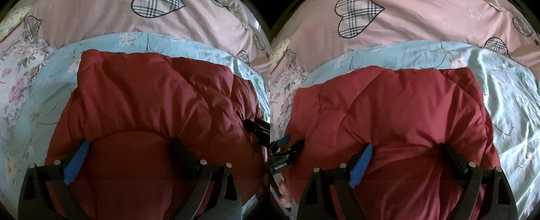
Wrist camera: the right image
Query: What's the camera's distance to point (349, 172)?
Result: Somewhere near 6.1cm.
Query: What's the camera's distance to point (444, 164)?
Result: Somewhere near 9.3cm.
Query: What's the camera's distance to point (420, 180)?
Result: Somewhere near 8.2cm.
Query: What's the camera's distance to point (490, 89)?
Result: Somewhere near 20.3cm.
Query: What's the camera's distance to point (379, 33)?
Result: Somewhere near 28.4cm.
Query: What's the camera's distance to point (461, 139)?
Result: Somewhere near 10.0cm.
